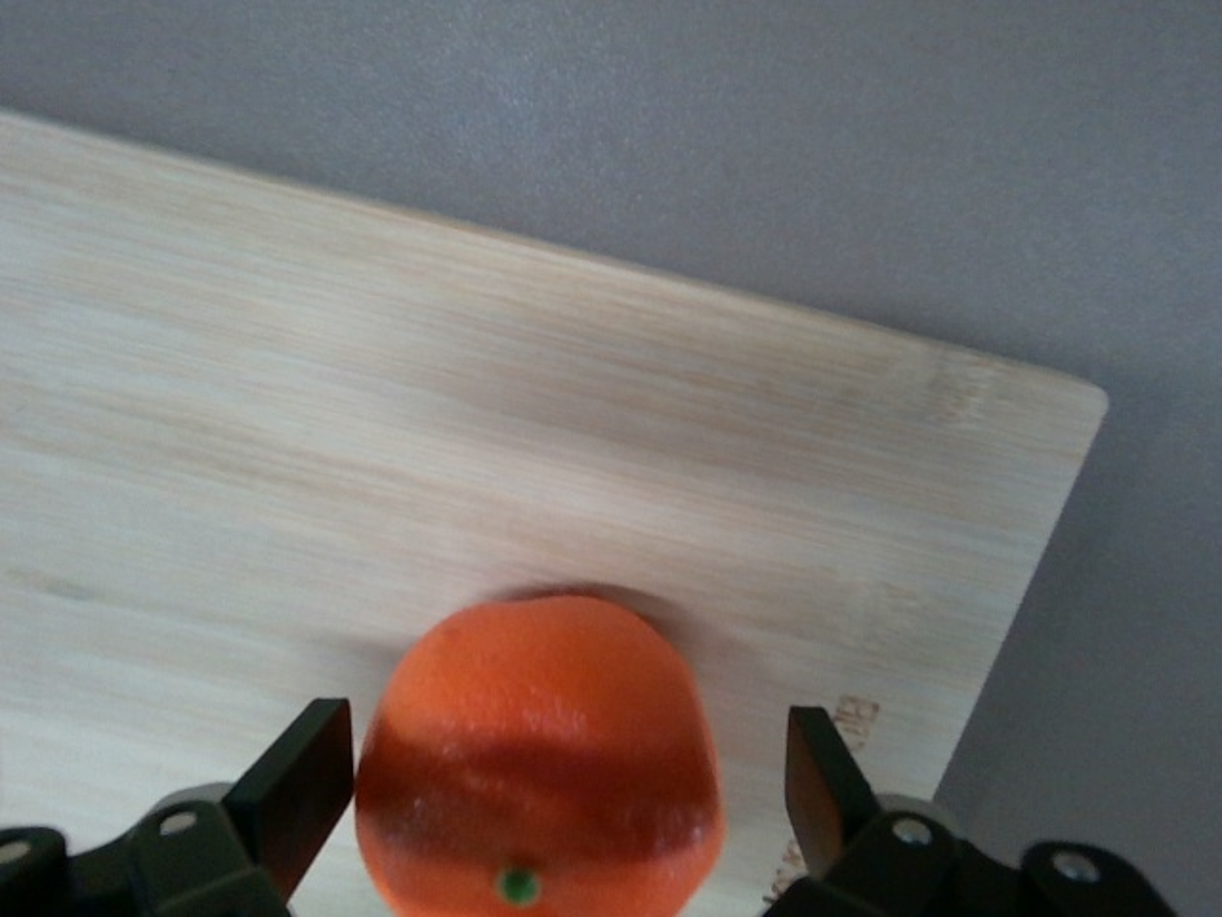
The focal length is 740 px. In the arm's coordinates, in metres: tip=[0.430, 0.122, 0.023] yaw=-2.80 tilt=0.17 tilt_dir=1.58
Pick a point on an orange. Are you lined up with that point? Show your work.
Orange: pixel (535, 709)
Spot straight below the gripper: (570, 746)
Offset right in the picture ~ -0.003 m
Offset up in the picture ~ 0.025 m
Picture right, in the arm's axes = (cos(yaw), sin(yaw)) = (cos(-2.80), sin(-2.80)) = (-0.942, -0.335)
Picture up, in the arm's axes = (-sin(yaw), cos(yaw)) = (0.335, -0.942)
Move = offset right * picture right + offset up * picture up = -0.003 * (-0.942, -0.335) + 0.025 * (0.335, -0.942) = (0.011, -0.023) m
Goal = tip + move = (0.430, 0.122) + (0.011, -0.023) = (0.441, 0.099) m
Length of the move = sqrt(0.011**2 + (-0.023)**2) = 0.025 m
Lined up (within 0.02 m)? 0.025 >= 0.02, so no
